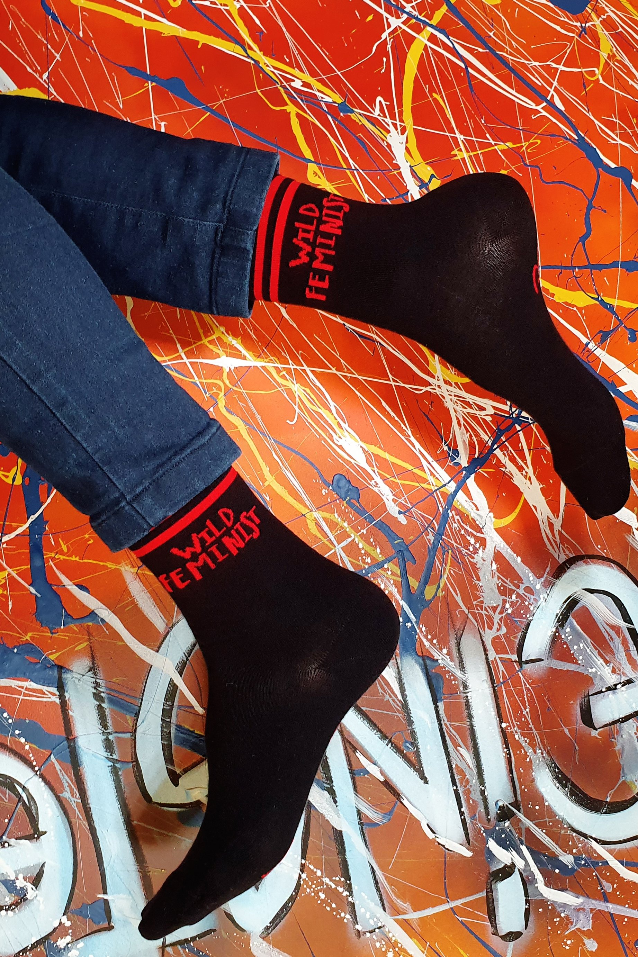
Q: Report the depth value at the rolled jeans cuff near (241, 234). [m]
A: Estimated at 0.473 m.
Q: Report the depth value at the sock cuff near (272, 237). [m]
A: Estimated at 0.482 m.
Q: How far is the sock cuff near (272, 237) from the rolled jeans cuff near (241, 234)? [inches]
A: Estimated: 0.8 in.
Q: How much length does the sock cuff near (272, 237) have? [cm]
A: close to 7.7 cm
